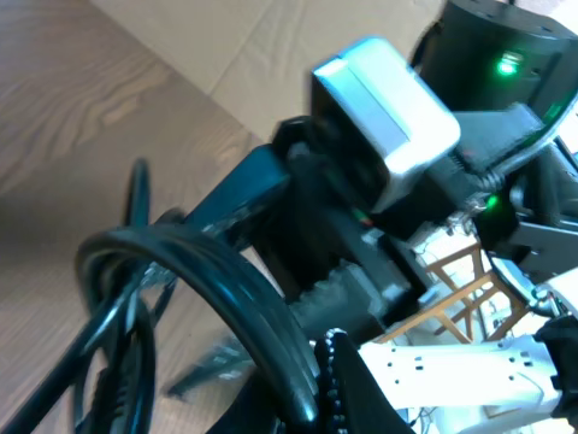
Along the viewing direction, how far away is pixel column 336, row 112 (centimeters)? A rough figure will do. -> 12 centimeters
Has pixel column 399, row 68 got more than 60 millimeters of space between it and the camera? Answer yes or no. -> Yes
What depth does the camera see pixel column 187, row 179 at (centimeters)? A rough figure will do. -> 69 centimeters
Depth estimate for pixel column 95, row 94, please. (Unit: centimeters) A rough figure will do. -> 67 centimeters
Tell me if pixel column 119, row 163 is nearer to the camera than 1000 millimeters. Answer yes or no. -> Yes
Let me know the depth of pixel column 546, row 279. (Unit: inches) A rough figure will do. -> 9 inches
